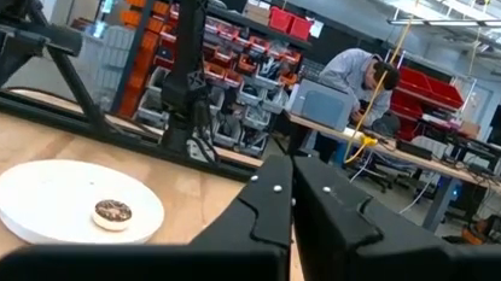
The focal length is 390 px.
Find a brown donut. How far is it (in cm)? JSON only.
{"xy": [111, 210], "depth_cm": 47.2}
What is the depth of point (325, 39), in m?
4.656
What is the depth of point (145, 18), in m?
2.426
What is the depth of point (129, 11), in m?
2.534
